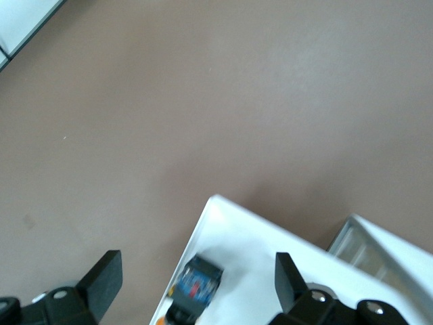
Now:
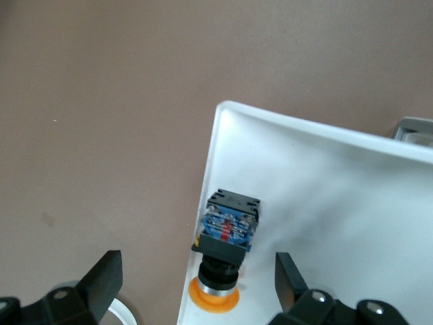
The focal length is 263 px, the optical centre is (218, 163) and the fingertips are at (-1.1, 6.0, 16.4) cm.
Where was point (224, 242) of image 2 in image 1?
[190, 299]
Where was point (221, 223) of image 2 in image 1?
[193, 282]
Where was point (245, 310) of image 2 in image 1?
out of view
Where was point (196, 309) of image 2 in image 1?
out of view
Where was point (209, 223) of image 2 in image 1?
[184, 280]
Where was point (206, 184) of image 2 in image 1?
[189, 249]
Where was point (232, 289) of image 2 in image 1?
out of view
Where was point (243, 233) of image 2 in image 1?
[206, 294]
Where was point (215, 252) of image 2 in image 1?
[182, 304]
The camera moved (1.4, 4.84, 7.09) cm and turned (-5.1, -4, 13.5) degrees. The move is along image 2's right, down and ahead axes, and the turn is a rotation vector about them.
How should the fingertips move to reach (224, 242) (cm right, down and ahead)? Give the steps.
Same point in image 1: (190, 299)
Lens distortion: small
Corrected for the turn = (190, 299) rotated by (5.1, 4, -13.5) degrees = (238, 271)
Shift in y = 271 - 242 = 29 px
Pixels from centre = 271 - 163 = 108 px
Depth = (focal length * move down - pixels from centre * move ahead) / shift = (263 * 4.84 - 108 * 7.09) / 29 = (1272.92 - 765.72) / 29 = 507.2 / 29 = 17.5 cm
Right of the camera = (x - centre x) * depth / focal length = (224 - 218) * 17.5 / 263 = 0.4 cm
Down from the camera = (y - centre y) * depth / focal length = (242 - 163) * 17.5 / 263 = 5.3 cm
Offset = (right, down, depth) - fingertips = (0.4, 5.3, 17.5) - (-1.1, 6.0, 16.4) = (1.5, -0.7, 1.1) cm
Between the fingers? maybe
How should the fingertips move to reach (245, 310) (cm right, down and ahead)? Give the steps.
Same point in image 1: out of view, so can't triangulate
Depth ~ 21.8 cm
Right of the camera = (x - centre x) * depth / focal length = (245 - 218) * 21.8 / 263 = 2.2 cm
Down from the camera = (y - centre y) * depth / focal length = (310 - 163) * 21.8 / 263 = 12.2 cm
Offset = (right, down, depth) - fingertips = (2.2, 12.2, 21.8) - (-1.1, 6.0, 16.4) = (3.3, 6.2, 5.4) cm
Between the fingers? no
